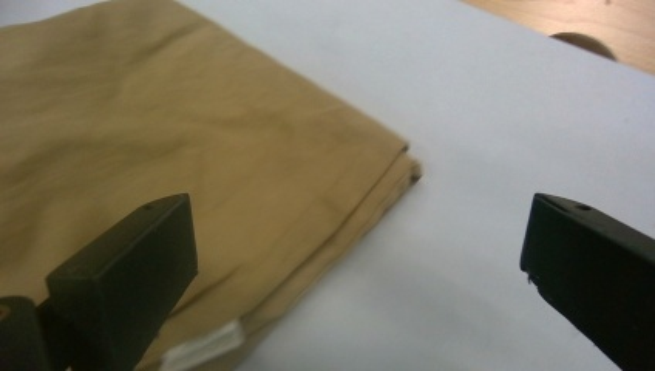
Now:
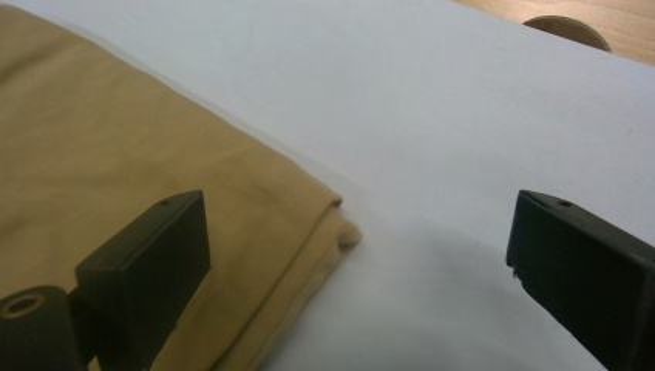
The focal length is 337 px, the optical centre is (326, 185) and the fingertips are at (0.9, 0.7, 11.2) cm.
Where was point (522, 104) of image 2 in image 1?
[545, 95]
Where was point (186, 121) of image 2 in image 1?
[292, 84]
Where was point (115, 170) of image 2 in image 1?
[241, 114]
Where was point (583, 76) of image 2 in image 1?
[594, 78]
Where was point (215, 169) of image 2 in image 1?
[317, 117]
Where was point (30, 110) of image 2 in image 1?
[178, 67]
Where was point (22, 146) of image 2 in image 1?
[173, 91]
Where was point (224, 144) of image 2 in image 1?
[324, 101]
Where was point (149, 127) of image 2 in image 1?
[264, 87]
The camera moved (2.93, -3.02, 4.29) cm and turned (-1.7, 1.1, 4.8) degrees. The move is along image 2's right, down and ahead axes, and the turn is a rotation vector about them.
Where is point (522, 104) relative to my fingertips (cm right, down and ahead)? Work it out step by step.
Same point in image 1: (545, 95)
Lens distortion: small
Without the rotation = (545, 95) rotated by (1.7, -1.1, -4.8) degrees = (529, 68)
Parallax in y = 68 - 104 = -36 px
Pixels from centre = 68 - 185 = -117 px
Depth = (focal length * move down - pixels from centre * move ahead) / parallax = (337 * (-3.02) - (-117) * 4.29) / (-36) = (-1017.74 - (-501.93)) / (-36) = -515.81 / (-36) = 14.3 cm
Right of the camera = (x - centre x) * depth / focal length = (522 - 326) * 14.3 / 337 = 8.3 cm
Down from the camera = (y - centre y) * depth / focal length = (104 - 185) * 14.3 / 337 = -3.4 cm
From the fingertips = (right, down, depth) - fingertips = (8.3, -3.4, 14.3) - (0.9, 0.7, 11.2) = (7.4, -4.1, 3.1) cm
Is that point where the fingertips would close? no
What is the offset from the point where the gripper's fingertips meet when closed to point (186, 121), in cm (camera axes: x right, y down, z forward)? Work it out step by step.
Same point in image 1: (292, 84)
Lens distortion: small
Without the rotation = (292, 84) rotated by (1.7, -1.1, -4.8) degrees = (276, 76)
Parallax in x = 276 - 186 = 90 px
Pixels from centre = 276 - 326 = -50 px
Depth = (focal length * move right - pixels from centre * move ahead) / parallax = (337 * 2.93 - (-50) * 4.29) / 90 = (987.41 - (-214.5)) / 90 = 1201.91 / 90 = 13.4 cm
Right of the camera = (x - centre x) * depth / focal length = (186 - 326) * 13.4 / 337 = -5.6 cm
Down from the camera = (y - centre y) * depth / focal length = (121 - 185) * 13.4 / 337 = -2.5 cm
From the fingertips = (right, down, depth) - fingertips = (-5.6, -2.5, 13.4) - (0.9, 0.7, 11.2) = (-6.5, -3.2, 2.2) cm
Is that point where the fingertips would close? no
